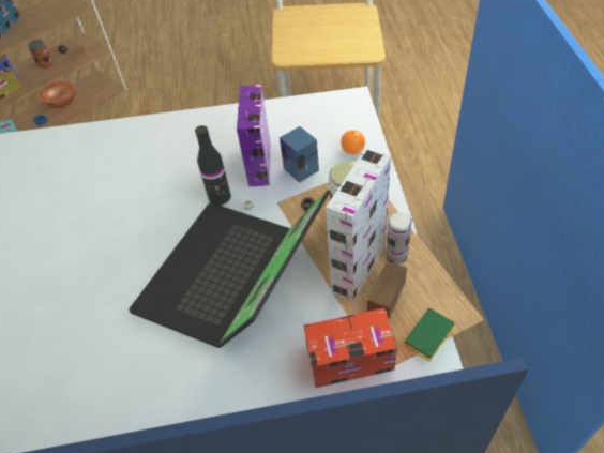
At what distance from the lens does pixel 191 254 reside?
4.631 feet

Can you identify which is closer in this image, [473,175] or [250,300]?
[250,300]

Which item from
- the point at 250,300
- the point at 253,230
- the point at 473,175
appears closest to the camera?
the point at 250,300

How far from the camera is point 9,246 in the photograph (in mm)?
1483

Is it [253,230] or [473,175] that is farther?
[473,175]

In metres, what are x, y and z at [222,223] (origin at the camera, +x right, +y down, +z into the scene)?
(-0.197, -0.008, 1.466)

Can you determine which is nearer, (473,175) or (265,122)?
(265,122)

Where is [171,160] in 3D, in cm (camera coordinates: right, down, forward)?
(-35.7, -18.3, 164.1)

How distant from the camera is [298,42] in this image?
2308mm

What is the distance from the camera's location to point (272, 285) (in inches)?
43.95

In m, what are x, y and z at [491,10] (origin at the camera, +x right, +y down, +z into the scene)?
(0.515, -0.591, 1.554)

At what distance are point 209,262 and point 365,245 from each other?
1.280ft

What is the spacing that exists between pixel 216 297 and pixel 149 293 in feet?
0.51

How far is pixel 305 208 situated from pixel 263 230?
12.3cm

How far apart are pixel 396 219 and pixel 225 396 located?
0.52 metres

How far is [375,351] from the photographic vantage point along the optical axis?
1115 mm

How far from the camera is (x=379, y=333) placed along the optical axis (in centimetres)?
113.9

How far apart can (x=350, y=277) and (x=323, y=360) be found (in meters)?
0.20

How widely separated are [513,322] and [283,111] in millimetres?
949

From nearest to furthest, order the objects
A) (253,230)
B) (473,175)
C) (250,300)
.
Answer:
(250,300)
(253,230)
(473,175)

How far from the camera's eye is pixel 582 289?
4.185ft

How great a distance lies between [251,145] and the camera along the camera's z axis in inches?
56.67

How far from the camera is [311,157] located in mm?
1517
